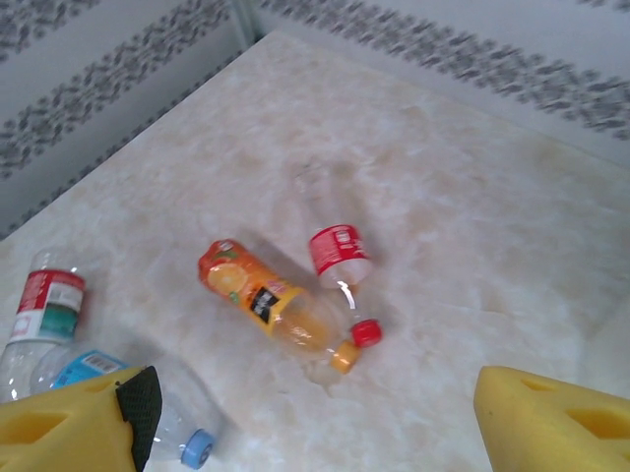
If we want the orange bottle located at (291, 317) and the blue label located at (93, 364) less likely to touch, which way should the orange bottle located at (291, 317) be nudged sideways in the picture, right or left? Right
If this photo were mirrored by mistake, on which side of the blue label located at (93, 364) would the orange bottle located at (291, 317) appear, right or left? Left
